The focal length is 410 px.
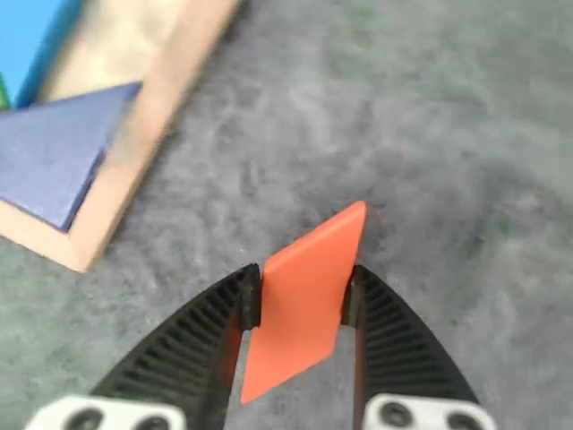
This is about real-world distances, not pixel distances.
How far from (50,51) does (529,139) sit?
0.146 meters

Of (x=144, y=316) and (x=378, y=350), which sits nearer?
(x=378, y=350)

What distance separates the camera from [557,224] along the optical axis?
0.136m

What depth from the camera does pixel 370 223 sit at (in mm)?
135

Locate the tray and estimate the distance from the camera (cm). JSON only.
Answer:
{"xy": [153, 121], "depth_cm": 12.1}

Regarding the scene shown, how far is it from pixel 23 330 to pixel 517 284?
0.569 feet

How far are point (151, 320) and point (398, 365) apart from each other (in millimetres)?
90

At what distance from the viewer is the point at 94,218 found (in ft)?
0.416

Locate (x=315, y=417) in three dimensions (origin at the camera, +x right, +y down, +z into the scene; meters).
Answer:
(0.013, 0.079, 0.156)

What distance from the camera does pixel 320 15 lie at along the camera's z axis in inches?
4.60

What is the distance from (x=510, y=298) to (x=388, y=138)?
0.073 meters

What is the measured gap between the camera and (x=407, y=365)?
8.8cm

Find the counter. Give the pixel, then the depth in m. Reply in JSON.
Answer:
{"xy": [448, 134], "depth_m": 0.127}

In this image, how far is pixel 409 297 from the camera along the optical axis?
14.3 centimetres

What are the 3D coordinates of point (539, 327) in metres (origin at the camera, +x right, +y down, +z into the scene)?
(0.093, 0.042, 0.147)

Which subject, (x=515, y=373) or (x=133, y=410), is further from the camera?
(x=515, y=373)

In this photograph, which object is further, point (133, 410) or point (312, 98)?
point (312, 98)

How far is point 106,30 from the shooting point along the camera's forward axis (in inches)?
4.58

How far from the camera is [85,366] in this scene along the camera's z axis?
0.487ft
